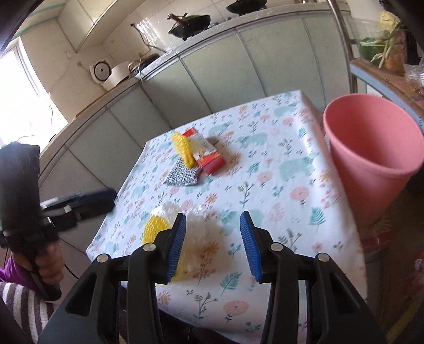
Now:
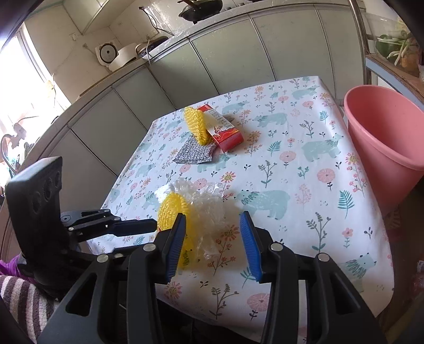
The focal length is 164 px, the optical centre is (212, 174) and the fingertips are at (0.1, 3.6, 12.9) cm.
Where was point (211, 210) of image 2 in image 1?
[193, 230]
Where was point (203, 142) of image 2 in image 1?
[190, 165]
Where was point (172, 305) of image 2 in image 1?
[163, 310]
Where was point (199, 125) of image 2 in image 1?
[185, 149]
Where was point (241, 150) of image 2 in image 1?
[223, 173]
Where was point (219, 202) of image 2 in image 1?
[201, 222]
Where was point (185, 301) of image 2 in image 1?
[173, 307]
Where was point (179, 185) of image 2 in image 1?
[167, 207]
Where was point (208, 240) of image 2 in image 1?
[190, 256]
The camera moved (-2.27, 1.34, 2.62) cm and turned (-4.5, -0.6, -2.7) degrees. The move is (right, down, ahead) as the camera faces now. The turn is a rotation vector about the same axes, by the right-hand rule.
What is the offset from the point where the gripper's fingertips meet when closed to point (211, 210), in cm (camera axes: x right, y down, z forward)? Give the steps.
Same point in image 1: (193, 230)
Lens distortion: small
Corrected for the turn = (193, 230) rotated by (4.5, 0.6, 2.7) degrees = (193, 215)
Shift in x = 193 - 211 = -18 px
Pixels from centre = 193 - 212 = -19 px
Depth = (focal length * move right - pixels from centre * move ahead) / shift = (164 * (-2.27) - (-19) * 2.62) / (-18) = (-372.28 - (-49.78)) / (-18) = -322.5 / (-18) = 17.9 cm
Right of the camera = (x - centre x) * depth / focal length = (211 - 212) * 17.9 / 164 = -0.1 cm
Down from the camera = (y - centre y) * depth / focal length = (210 - 174) * 17.9 / 164 = 3.9 cm
Offset = (right, down, depth) - fingertips = (-0.1, 3.9, 17.9) - (0.1, 3.6, 12.9) = (-0.2, 0.3, 5.0) cm
Is that point where the fingertips would close? no
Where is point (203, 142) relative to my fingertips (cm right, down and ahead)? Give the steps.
Same point in image 1: (190, 165)
Lens distortion: small
Corrected for the turn = (190, 165) rotated by (4.5, 0.6, 2.7) degrees = (192, 151)
Shift in x = 192 - 203 = -11 px
Pixels from centre = 192 - 212 = -20 px
Depth = (focal length * move right - pixels from centre * move ahead) / shift = (164 * (-2.27) - (-20) * 2.62) / (-11) = (-372.28 - (-52.4)) / (-11) = -319.88 / (-11) = 29.1 cm
Right of the camera = (x - centre x) * depth / focal length = (203 - 212) * 29.1 / 164 = -1.6 cm
Down from the camera = (y - centre y) * depth / focal length = (142 - 174) * 29.1 / 164 = -5.7 cm
Offset = (right, down, depth) - fingertips = (-1.6, -5.7, 29.1) - (0.1, 3.6, 12.9) = (-1.7, -9.3, 16.2) cm
Is that point where the fingertips would close? no
